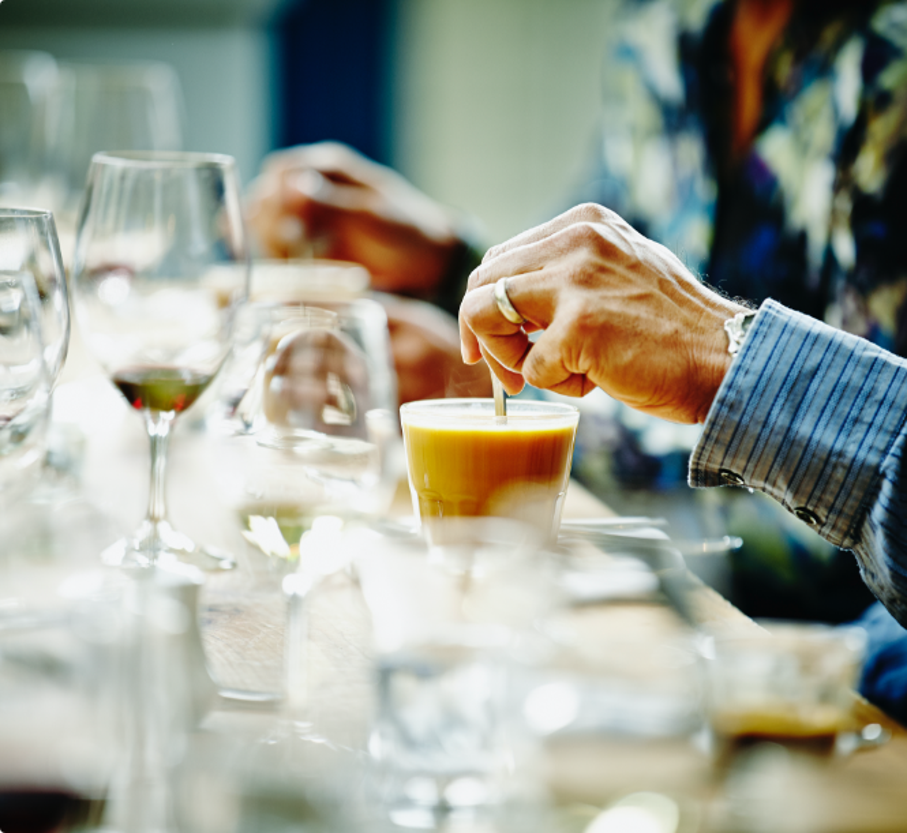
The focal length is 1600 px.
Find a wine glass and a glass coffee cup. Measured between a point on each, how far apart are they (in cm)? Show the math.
Wine glass: pixel (158, 303), depth ≈ 82.8 cm
Glass coffee cup: pixel (490, 460), depth ≈ 75.0 cm
Gap across the image ≈ 18.8 cm
Depth gap = 82.8 - 75.0 = 7.8 cm
Straight-line distance = sqrt(gap across the image^2 + depth gap^2) = sqrt(18.8^2 + 7.8^2) = 20.4 cm
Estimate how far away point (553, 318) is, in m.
0.776
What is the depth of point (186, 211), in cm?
78.8
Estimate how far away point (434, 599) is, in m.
0.539
